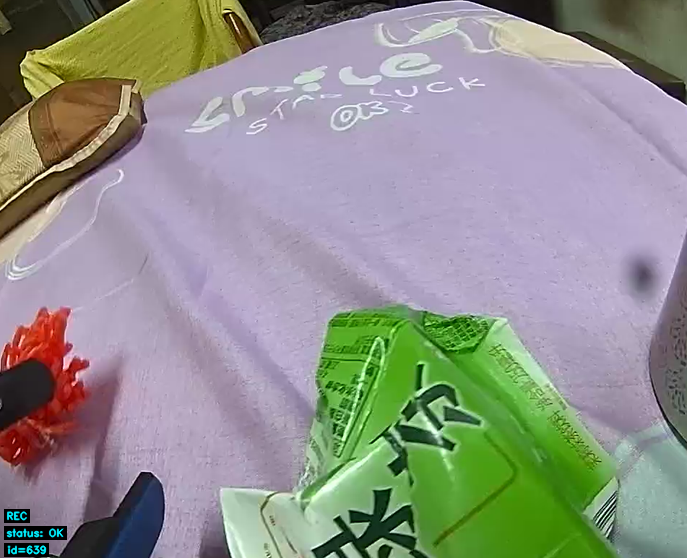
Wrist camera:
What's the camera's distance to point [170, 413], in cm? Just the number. 14.8
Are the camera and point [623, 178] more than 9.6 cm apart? yes
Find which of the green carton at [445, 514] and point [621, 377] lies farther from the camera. point [621, 377]
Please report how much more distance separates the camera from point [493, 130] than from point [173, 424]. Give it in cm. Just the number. 8.3
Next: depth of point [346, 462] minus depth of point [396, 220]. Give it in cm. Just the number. -11.8
